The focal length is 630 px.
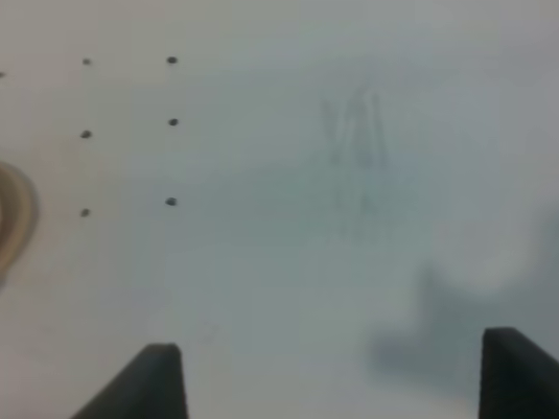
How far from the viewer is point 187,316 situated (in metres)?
0.438

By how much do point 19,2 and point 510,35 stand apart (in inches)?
16.44

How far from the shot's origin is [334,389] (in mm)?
407

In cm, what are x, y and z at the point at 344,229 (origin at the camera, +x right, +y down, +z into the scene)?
(4.6, 1.4, 45.2)

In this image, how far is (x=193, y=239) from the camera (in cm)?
46.0

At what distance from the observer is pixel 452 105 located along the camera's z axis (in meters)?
0.486

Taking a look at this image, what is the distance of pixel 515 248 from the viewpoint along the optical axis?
0.434 meters

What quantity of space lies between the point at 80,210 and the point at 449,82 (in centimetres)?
29.8

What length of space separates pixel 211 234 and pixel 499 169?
0.214 m

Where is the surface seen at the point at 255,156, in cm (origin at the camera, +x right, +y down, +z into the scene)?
(-1.8, -4.1, 48.4)

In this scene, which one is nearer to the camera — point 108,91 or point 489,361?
point 489,361

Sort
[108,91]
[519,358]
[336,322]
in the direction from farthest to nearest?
1. [108,91]
2. [336,322]
3. [519,358]

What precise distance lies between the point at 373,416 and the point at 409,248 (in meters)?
0.115

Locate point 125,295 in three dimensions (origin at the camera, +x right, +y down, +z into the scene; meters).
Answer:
(-0.107, 0.060, 0.448)

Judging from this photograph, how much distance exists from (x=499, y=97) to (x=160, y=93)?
0.266 meters

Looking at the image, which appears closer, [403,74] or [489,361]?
[489,361]

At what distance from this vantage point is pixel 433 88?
0.493 metres

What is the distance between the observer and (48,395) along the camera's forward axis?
0.425 meters

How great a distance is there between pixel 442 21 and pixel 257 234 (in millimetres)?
235

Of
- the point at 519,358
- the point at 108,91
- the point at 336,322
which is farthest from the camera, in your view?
the point at 108,91

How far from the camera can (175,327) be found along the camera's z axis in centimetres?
43.5

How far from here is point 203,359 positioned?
0.424m
